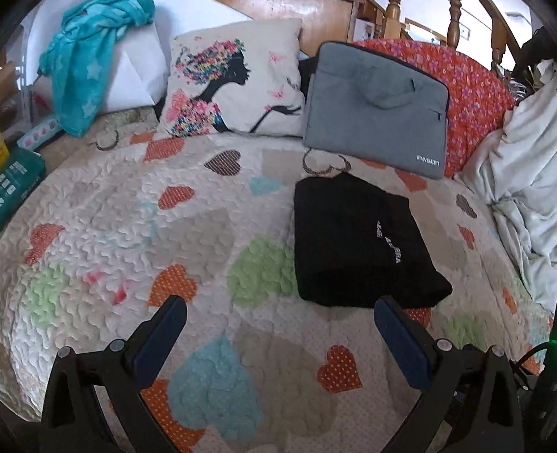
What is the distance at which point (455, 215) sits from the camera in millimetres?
373

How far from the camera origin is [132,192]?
32.7 cm

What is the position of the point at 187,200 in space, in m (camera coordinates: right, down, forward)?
(-0.145, -0.041, 0.331)

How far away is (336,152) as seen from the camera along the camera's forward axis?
18.87 inches

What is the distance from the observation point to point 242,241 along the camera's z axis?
11.00 inches

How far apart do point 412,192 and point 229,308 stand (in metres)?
0.414

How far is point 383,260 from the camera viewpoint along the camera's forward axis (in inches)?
7.77

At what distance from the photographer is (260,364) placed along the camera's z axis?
170 millimetres

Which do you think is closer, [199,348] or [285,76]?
[199,348]

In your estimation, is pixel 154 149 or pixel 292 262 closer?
pixel 292 262

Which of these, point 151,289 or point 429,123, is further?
point 429,123

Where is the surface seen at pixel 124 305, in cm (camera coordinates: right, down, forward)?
(-16.7, 8.4, 18.7)

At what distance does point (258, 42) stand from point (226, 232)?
0.465m

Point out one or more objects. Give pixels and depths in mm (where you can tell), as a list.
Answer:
- printed cushion [231, 82]: 416 mm
- white blanket [535, 190]
- grey laptop bag [376, 107]: 435 mm
- black pants [358, 241]: 211 mm
- heart-patterned quilt [173, 241]: 269 mm
- orange floral cushion [474, 92]

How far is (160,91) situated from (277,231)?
0.610m

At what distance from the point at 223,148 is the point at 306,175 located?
0.186m

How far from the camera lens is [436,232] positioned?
12.84 inches

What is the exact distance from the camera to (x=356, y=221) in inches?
9.23
